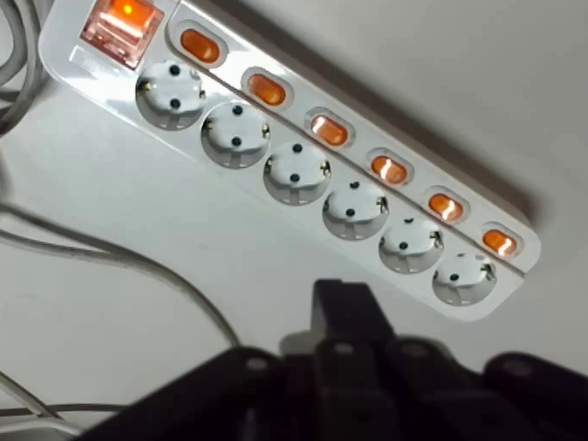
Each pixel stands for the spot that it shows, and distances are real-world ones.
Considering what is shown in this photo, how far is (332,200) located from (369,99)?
0.209 feet

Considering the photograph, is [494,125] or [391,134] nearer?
[391,134]

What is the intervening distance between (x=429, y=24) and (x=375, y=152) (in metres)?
0.077

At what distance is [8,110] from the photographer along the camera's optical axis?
1.163 ft

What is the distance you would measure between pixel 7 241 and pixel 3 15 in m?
0.142

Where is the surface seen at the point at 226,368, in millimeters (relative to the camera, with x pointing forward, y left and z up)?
(117, 13, -28)

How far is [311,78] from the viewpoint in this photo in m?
0.351

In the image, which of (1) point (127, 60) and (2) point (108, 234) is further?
(2) point (108, 234)

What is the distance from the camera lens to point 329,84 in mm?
364

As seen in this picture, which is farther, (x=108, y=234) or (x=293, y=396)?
(x=108, y=234)

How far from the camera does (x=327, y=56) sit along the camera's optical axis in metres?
0.374

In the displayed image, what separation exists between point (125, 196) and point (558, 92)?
0.895ft

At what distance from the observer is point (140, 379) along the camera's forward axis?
1.591 feet

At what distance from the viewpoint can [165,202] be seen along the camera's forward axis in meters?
0.415

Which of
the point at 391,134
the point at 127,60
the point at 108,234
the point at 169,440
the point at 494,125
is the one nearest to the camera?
the point at 169,440

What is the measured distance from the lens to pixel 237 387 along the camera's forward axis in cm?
11.1

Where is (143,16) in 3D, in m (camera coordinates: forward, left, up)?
(0.325, 0.078, 0.105)

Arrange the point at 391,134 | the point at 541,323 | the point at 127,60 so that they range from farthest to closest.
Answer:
the point at 541,323 → the point at 391,134 → the point at 127,60

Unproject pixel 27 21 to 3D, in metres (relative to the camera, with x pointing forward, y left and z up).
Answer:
(0.330, 0.143, 0.106)

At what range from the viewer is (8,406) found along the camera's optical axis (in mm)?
498

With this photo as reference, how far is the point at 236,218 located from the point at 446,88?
153mm

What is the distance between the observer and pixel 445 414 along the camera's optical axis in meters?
0.102

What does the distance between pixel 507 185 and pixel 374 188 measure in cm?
9.5
